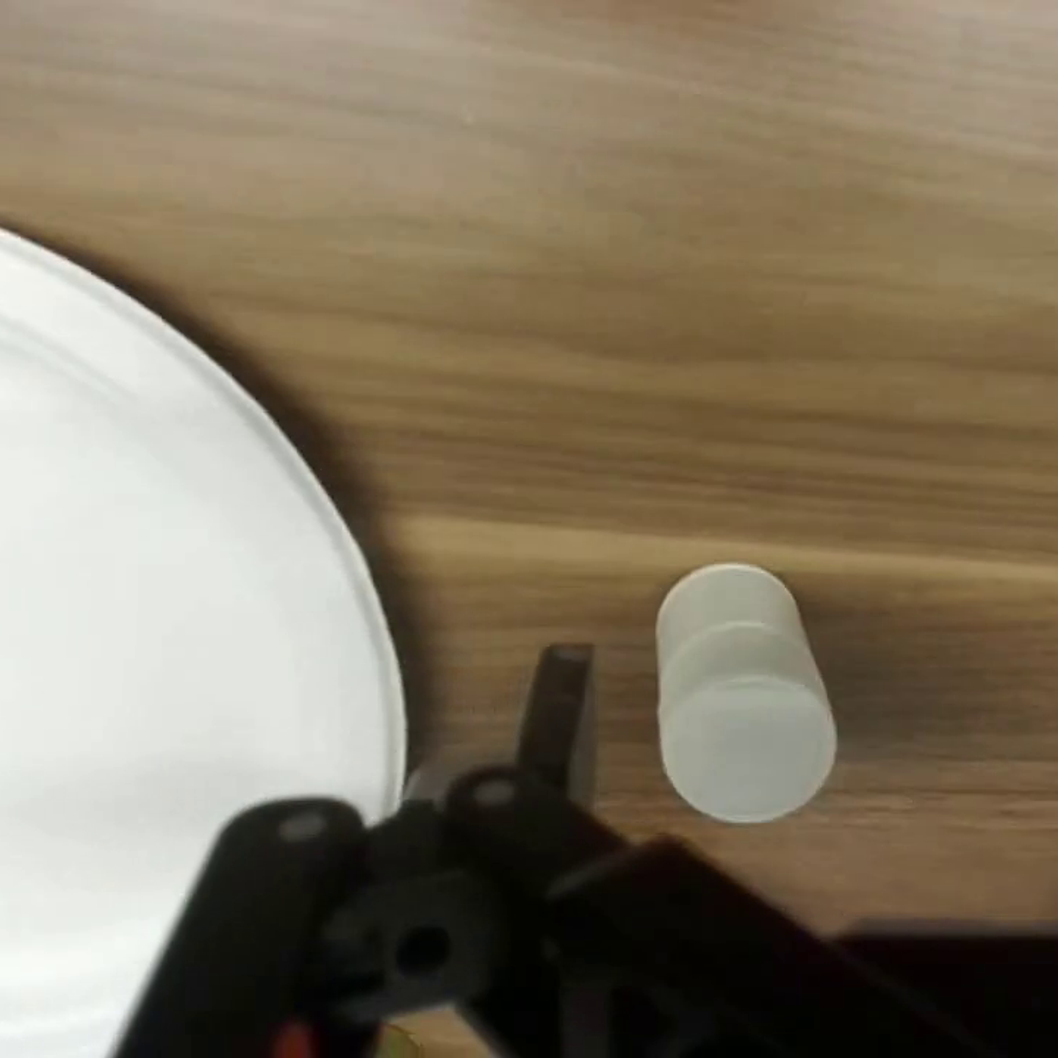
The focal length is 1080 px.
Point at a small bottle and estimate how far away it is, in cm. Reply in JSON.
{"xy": [744, 707], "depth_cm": 19.3}
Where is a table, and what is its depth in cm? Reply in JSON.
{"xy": [986, 368], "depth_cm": 22.7}
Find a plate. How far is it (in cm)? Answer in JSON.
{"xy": [33, 589], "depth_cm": 23.8}
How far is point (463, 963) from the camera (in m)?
0.115
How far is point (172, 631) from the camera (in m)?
0.242
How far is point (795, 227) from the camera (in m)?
0.215
